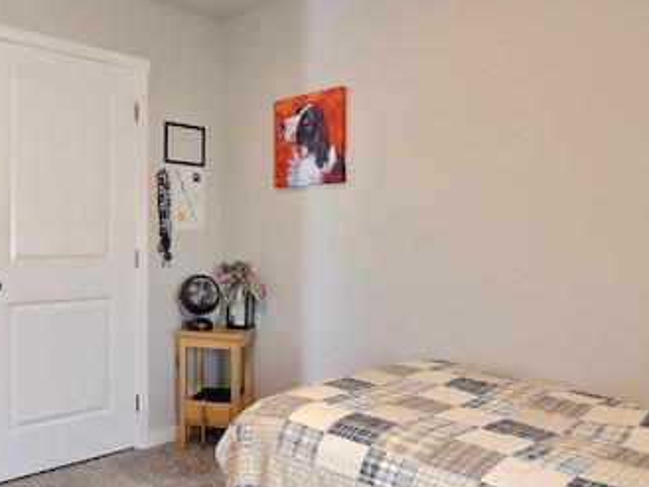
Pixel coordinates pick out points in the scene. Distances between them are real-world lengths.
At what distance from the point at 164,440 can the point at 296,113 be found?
1942 mm

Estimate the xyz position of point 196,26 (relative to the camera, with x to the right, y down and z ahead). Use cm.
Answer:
(-75, -125, 331)

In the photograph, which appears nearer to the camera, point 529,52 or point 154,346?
point 529,52

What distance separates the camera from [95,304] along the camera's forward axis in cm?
285

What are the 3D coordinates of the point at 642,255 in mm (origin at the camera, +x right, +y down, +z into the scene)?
(1022, 44, 2110)

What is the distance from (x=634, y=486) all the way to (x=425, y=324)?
1.33 m

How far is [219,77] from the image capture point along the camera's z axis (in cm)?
343

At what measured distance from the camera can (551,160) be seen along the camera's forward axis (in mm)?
2296

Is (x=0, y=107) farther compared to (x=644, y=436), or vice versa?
(x=0, y=107)

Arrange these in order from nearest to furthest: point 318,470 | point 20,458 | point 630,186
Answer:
1. point 318,470
2. point 630,186
3. point 20,458

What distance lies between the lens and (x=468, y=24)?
2.49 meters

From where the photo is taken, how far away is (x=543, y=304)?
2306 mm

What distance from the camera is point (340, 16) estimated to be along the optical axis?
2.90m

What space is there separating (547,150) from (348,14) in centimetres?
118

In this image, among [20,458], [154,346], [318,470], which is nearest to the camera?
[318,470]

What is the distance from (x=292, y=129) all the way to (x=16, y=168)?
139cm

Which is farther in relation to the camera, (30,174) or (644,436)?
(30,174)

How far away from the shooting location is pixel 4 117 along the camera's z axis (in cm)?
248

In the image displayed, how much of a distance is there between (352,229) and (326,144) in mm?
446

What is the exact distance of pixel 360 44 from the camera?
9.29 feet

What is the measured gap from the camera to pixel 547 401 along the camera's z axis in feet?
6.44

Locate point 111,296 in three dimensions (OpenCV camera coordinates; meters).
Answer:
(-1.13, 0.28, 2.91)

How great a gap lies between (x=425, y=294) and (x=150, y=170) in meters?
1.58
